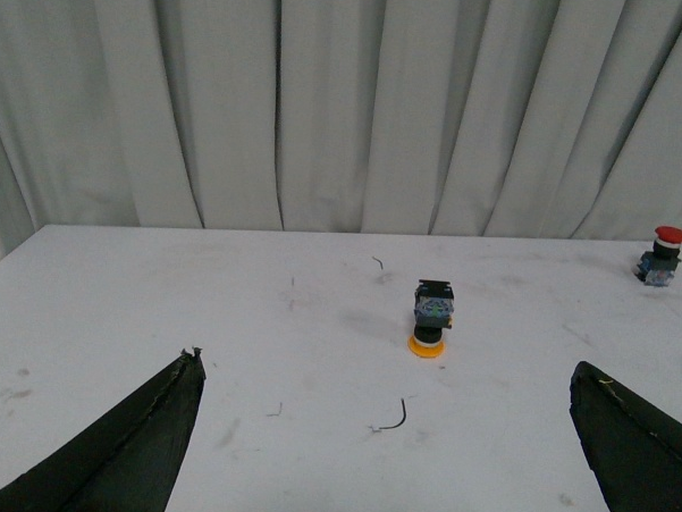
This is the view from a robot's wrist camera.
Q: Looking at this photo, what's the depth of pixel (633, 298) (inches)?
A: 23.0 in.
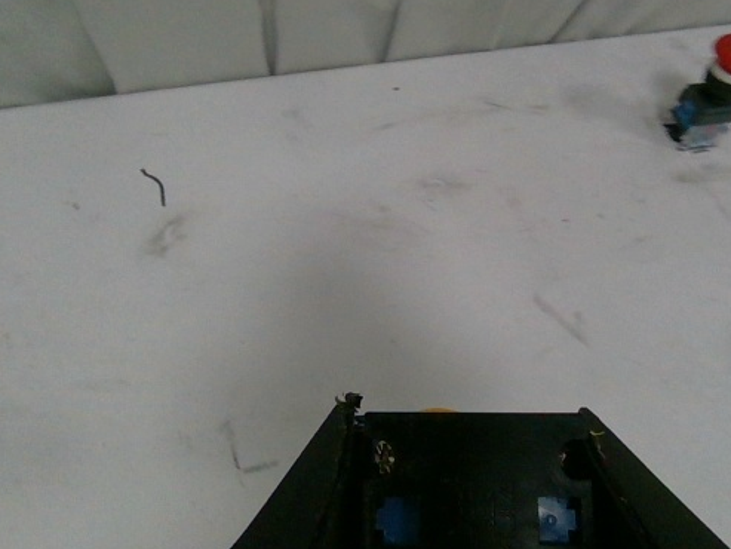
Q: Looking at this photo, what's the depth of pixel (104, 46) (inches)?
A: 14.8 in.
